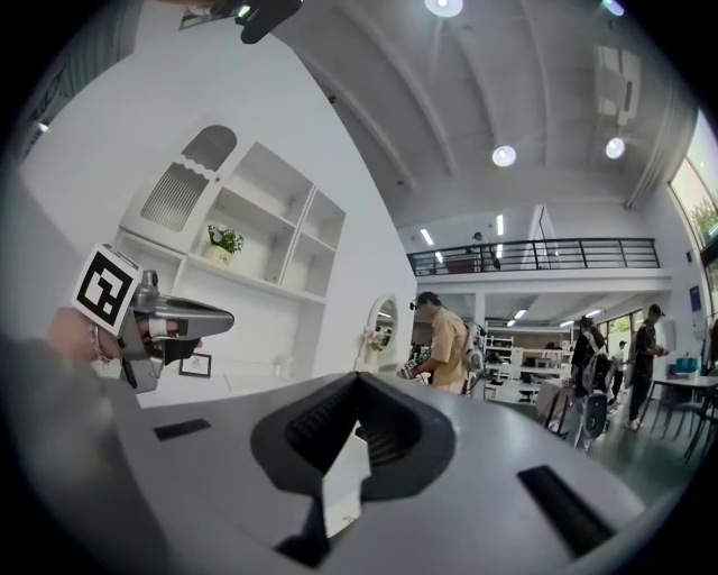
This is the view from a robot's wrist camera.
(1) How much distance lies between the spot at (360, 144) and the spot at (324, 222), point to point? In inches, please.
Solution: Approximately 185.3 in
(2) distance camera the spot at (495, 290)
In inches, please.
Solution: Approximately 134.1 in
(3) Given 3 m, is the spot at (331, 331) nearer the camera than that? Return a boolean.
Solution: True
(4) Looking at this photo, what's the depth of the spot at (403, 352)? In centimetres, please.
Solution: Approximately 224.2 cm
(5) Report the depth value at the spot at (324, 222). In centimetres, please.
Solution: Approximately 120.6 cm
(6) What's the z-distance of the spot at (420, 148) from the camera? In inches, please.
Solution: Approximately 153.8 in
